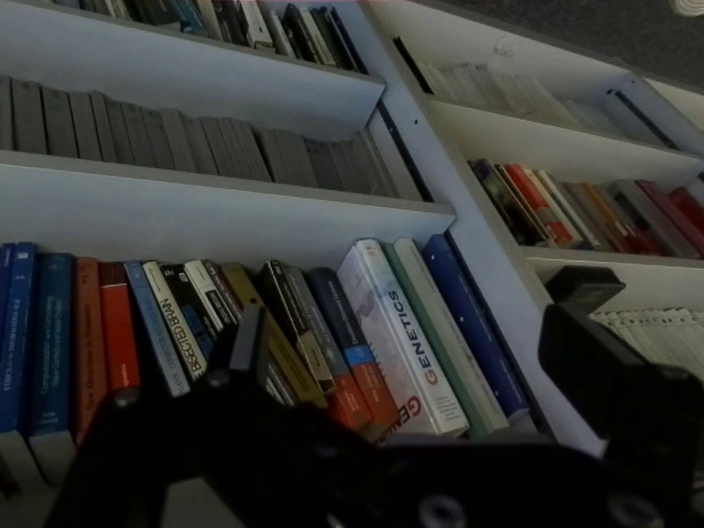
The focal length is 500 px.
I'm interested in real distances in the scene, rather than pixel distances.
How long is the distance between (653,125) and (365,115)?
3.332ft

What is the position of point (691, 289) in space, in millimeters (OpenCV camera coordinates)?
(650, 49, 1030)

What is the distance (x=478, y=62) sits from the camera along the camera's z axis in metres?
1.278

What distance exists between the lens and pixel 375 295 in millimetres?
682

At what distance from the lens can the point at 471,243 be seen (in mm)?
731

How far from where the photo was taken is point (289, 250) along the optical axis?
0.703 metres

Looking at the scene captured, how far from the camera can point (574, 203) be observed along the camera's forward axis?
4.055 ft

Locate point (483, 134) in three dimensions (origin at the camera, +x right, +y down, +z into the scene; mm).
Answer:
(271, -269, 1071)

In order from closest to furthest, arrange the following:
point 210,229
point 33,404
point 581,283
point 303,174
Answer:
point 33,404, point 210,229, point 581,283, point 303,174

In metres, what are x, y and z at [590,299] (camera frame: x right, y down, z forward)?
(0.376, 0.056, 0.834)

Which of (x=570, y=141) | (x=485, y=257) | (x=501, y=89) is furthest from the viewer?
(x=501, y=89)

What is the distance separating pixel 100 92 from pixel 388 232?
0.507 metres

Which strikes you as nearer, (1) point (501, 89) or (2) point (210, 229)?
(2) point (210, 229)

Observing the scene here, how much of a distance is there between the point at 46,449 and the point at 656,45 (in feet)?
6.057

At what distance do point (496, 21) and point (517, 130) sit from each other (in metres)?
0.348

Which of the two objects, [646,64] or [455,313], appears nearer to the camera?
[455,313]

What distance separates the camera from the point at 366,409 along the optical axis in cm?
63.0

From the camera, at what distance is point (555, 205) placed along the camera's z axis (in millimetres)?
1160

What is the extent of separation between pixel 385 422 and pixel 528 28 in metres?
1.219

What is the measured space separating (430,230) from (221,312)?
330 millimetres

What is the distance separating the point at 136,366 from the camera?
545 millimetres

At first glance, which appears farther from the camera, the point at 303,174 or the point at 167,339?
the point at 303,174

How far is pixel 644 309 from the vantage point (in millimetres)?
1045
